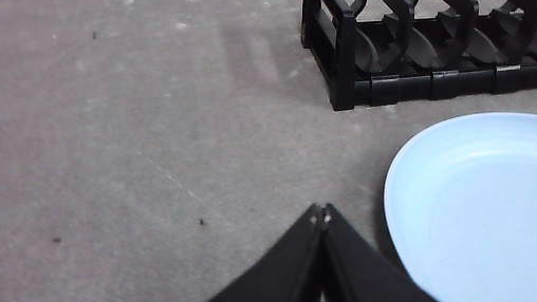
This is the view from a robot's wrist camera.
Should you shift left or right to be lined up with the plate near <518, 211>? right
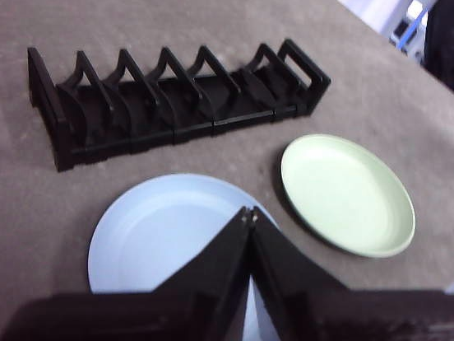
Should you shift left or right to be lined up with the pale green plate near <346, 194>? right
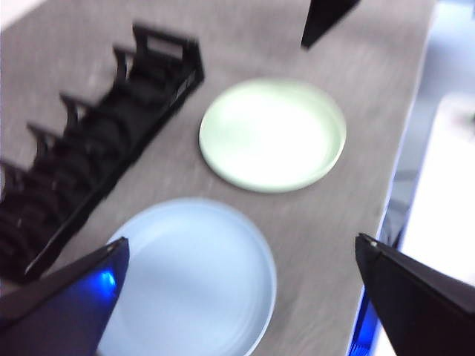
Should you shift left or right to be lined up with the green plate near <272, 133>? right
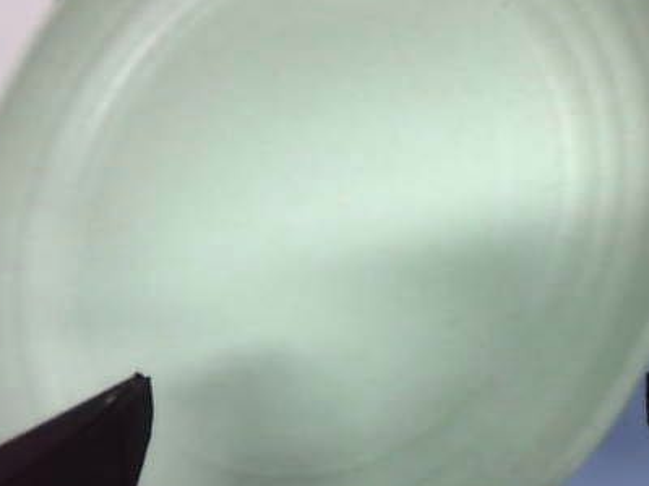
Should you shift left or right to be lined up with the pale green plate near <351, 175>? left
